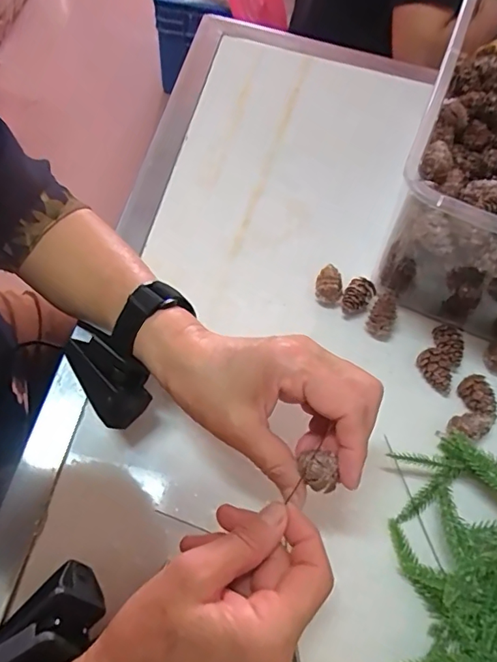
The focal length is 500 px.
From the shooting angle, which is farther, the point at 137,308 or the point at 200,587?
the point at 137,308

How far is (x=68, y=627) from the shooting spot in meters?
0.251

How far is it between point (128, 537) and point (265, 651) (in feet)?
0.474

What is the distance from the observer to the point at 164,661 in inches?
8.45

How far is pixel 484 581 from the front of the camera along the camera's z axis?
31.1 centimetres

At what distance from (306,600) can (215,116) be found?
44.8cm

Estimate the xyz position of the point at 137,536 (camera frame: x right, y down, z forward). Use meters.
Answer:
(-0.073, 0.137, 0.330)

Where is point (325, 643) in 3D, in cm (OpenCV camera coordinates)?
(4.9, 19.8, 31.4)

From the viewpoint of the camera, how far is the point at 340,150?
514 millimetres

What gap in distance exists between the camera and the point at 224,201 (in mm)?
457

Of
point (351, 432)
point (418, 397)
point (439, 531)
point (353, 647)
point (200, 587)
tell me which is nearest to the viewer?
point (200, 587)

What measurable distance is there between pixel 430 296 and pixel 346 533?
0.200 metres

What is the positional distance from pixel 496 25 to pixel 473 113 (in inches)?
21.05

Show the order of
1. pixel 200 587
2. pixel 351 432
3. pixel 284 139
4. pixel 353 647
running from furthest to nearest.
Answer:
pixel 284 139 > pixel 353 647 > pixel 351 432 > pixel 200 587

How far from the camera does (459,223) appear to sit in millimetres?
327

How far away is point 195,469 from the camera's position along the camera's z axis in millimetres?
351

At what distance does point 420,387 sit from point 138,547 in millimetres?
244

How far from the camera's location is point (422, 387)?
0.401 meters

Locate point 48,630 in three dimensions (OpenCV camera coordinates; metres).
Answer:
(-0.098, 0.147, 0.244)

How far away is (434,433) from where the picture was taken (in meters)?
0.383

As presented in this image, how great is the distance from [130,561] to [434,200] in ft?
0.978

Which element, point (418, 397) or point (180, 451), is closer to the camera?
point (180, 451)

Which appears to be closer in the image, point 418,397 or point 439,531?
point 439,531
